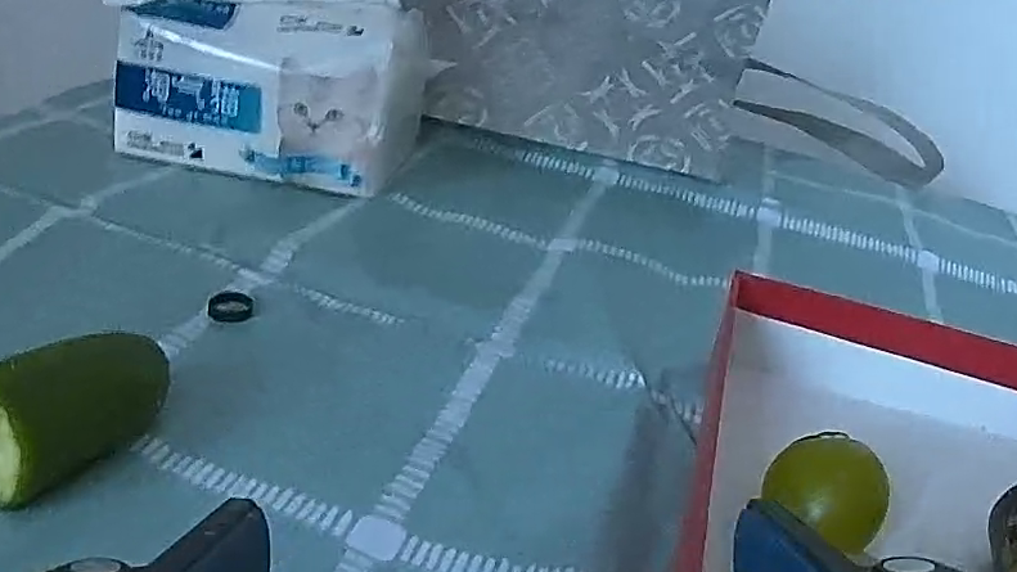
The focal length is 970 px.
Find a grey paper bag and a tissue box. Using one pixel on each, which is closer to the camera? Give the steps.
Grey paper bag: at (574, 35), depth ≈ 50.5 cm
Tissue box: at (288, 93), depth ≈ 39.8 cm
Depths: 39.8 < 50.5
Closer: tissue box
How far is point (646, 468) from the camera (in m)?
0.276
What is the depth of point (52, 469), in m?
0.210
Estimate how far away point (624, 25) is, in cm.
50.3
